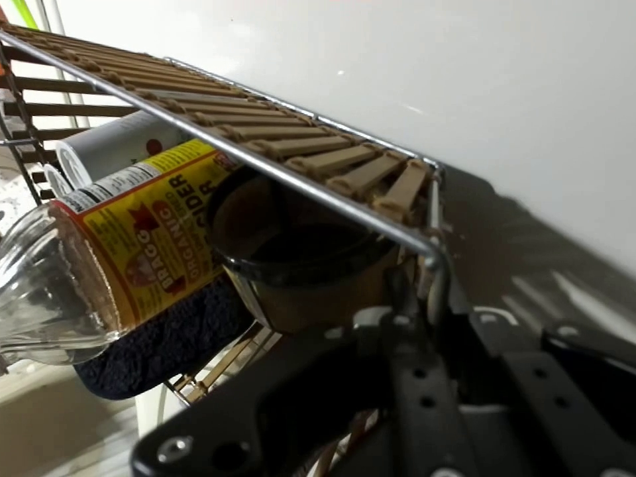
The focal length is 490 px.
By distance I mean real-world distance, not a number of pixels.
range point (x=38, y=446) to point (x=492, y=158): 88.8 centimetres.
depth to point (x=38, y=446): 81.4 centimetres.
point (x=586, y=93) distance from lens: 18.3 centimetres.
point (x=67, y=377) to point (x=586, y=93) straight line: 99.0 centimetres.
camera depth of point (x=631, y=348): 11.3 centimetres.
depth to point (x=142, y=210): 22.2 centimetres.
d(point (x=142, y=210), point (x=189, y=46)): 20.5 centimetres.
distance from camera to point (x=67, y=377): 92.6 centimetres.
